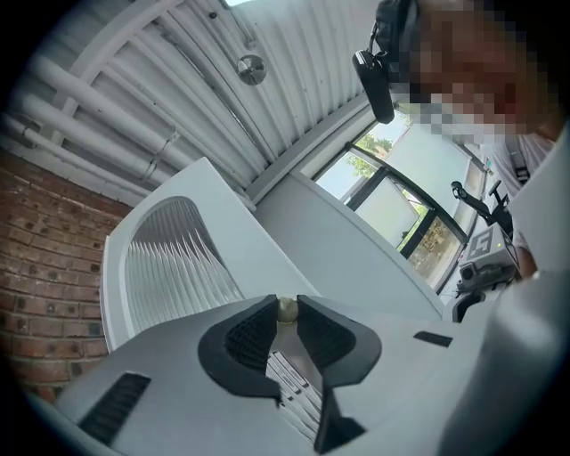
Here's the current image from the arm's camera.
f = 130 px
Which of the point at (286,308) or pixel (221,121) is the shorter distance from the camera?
the point at (286,308)
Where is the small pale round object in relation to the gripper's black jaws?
It is between the tips of the two black jaws.
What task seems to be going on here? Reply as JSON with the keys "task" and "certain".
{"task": "holding or reaching for a small pale round object with the gripper", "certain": false}
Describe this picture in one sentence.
A wide-angle view past a gripper with black jaws shows a white object with a ribbed oval panel, a brick wall, a white corrugated ceiling, windows, and a person whose face is pixelated.
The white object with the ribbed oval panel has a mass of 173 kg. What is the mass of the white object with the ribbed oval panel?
173 kg
